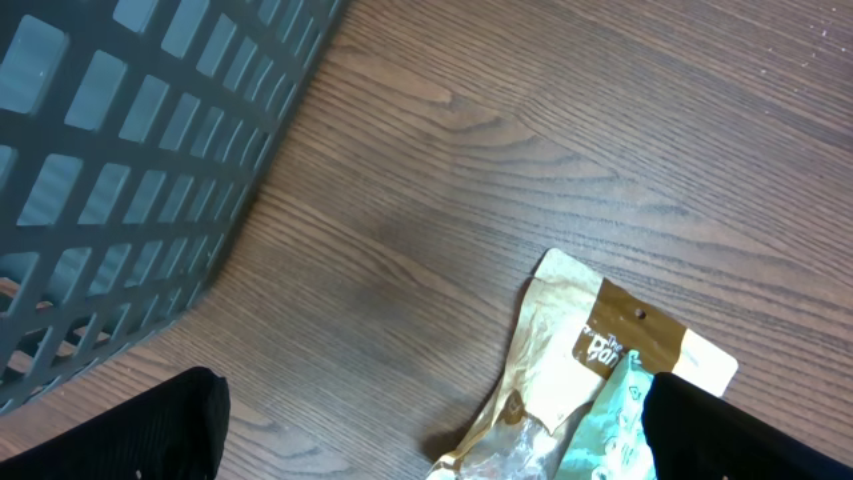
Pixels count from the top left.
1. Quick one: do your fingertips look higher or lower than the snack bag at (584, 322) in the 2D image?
In the 2D image, the fingertips appear lower than the snack bag at (584, 322).
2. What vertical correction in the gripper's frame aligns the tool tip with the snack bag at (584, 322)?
You'd move 103 mm down.
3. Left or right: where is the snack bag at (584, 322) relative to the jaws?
Right for the snack bag at (584, 322).
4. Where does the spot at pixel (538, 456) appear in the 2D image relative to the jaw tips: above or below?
The spot at pixel (538, 456) appears below the jaw tips in the 2D image.
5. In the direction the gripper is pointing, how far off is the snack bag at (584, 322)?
Around 166 mm to go.
